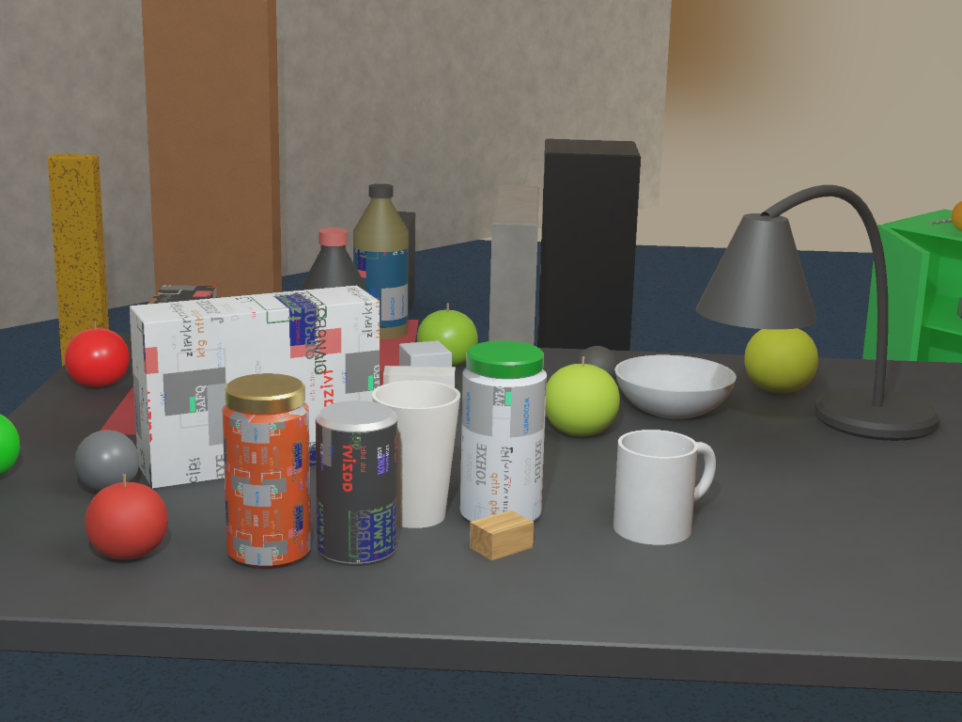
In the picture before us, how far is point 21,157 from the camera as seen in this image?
179.60 inches

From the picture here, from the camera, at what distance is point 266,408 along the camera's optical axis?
1.082 m

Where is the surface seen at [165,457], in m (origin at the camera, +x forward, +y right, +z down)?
(1.272, -0.287, 0.088)

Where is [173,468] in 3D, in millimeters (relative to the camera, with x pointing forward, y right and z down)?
(1278, -281, 98)

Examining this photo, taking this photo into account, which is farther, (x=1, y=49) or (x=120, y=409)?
(x=1, y=49)

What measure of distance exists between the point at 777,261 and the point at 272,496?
49.1 centimetres

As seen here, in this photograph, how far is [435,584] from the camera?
1.108 m

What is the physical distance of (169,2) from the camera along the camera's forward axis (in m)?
3.700

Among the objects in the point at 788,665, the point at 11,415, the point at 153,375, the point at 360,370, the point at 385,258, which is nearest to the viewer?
the point at 788,665

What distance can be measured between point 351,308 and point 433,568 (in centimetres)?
29.0

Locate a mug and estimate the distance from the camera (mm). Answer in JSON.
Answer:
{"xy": [659, 485], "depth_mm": 1172}

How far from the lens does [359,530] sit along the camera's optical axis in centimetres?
112.2

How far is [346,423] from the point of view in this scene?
1.101 meters

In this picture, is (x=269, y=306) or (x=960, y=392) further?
(x=960, y=392)

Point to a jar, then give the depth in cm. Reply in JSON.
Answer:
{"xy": [267, 470], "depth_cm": 109.5}

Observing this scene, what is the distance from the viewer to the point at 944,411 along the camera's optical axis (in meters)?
1.538

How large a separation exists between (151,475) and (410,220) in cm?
366.5

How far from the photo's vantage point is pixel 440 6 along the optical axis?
5666mm

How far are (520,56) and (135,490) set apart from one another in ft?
16.896
